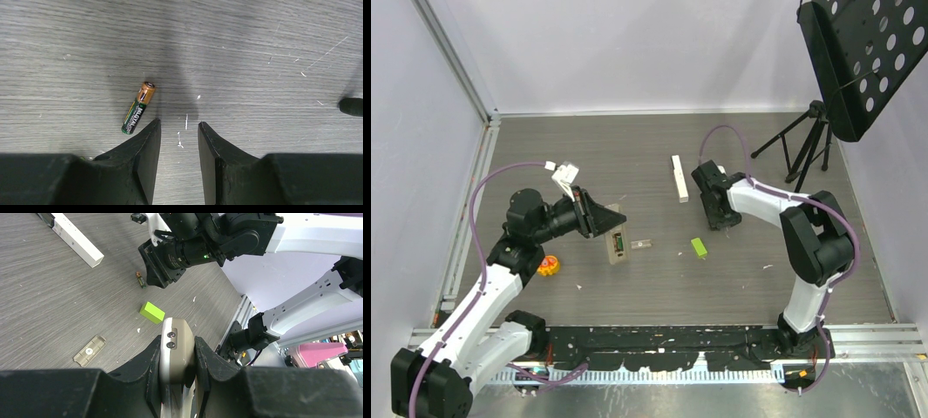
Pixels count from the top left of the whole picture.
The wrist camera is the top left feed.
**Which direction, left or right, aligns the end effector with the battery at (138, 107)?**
left

